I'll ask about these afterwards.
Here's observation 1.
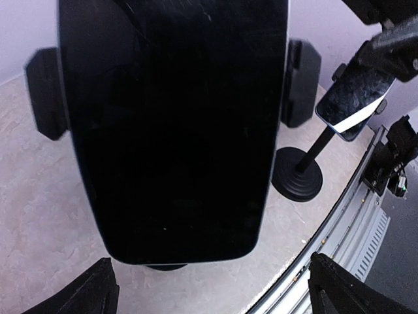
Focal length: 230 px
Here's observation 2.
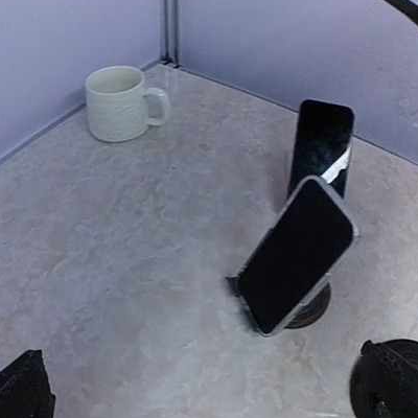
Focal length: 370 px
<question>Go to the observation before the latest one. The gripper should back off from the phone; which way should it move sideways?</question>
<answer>Left.</answer>
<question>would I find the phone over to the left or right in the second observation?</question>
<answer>Right.</answer>
